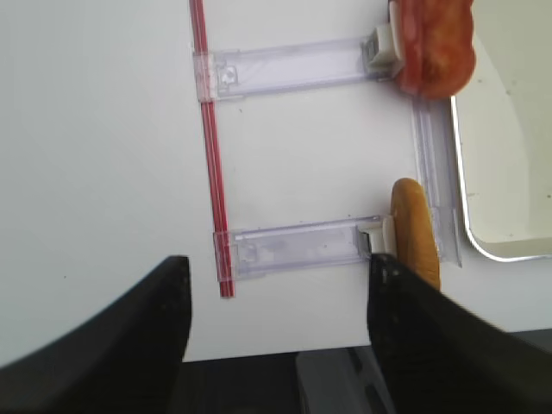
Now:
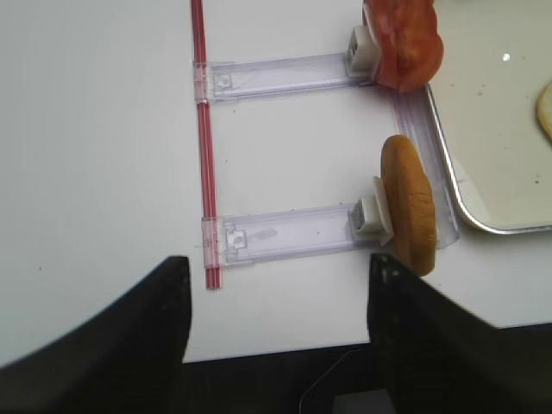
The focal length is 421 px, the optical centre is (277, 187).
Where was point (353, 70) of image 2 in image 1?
[372, 65]
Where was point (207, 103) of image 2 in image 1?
[211, 102]
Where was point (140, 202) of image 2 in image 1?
[150, 213]
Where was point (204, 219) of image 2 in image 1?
[215, 233]
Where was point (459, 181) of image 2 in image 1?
[469, 195]
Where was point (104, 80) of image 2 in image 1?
[97, 73]
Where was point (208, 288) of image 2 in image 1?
[222, 297]
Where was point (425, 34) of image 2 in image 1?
[457, 43]
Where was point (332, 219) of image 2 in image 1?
[340, 233]
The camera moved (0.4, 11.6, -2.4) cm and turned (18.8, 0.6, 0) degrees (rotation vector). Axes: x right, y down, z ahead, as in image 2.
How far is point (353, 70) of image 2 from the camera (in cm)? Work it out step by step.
Match in image 1: (372, 65)
Lens distortion: small
Without the rotation = (372, 65) rotated by (-18.8, -0.6, 0) degrees = (364, 207)
Disparity in y = 207 - 70 = 137 px
Pixels from centre = 207 - 187 = 20 px
Depth = (focal length * move down - pixels from centre * move ahead) / disparity = (421 * 11.6 - 20 * (-2.4)) / 137 = (4883.6 - (-48)) / 137 = 4931.6 / 137 = 36.0 cm
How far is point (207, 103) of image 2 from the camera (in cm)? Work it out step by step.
Match in image 1: (211, 102)
Lens distortion: small
Without the rotation = (211, 102) rotated by (-18.8, -0.6, 0) degrees = (207, 242)
Disparity in y = 242 - 103 = 139 px
Pixels from centre = 242 - 187 = 55 px
Depth = (focal length * move down - pixels from centre * move ahead) / disparity = (421 * 11.6 - 55 * (-2.4)) / 139 = (4883.6 - (-132)) / 139 = 5015.6 / 139 = 36.1 cm
